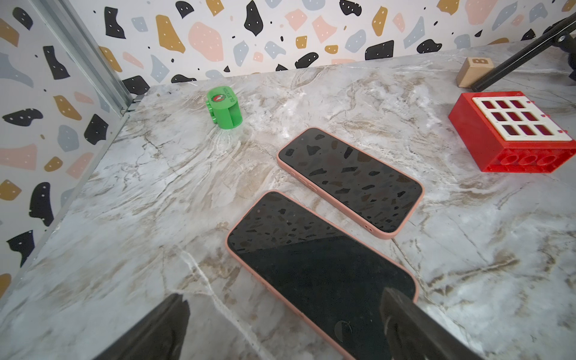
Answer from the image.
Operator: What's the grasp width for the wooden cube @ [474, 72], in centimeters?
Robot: Roughly 3.1 centimeters.
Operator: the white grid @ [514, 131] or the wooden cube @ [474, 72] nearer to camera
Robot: Closer: the white grid
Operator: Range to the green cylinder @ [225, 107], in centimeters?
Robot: The camera is 27.4 centimeters from the green cylinder @ [225, 107].
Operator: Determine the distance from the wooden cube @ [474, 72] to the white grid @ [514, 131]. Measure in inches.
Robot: Just about 5.8 inches.
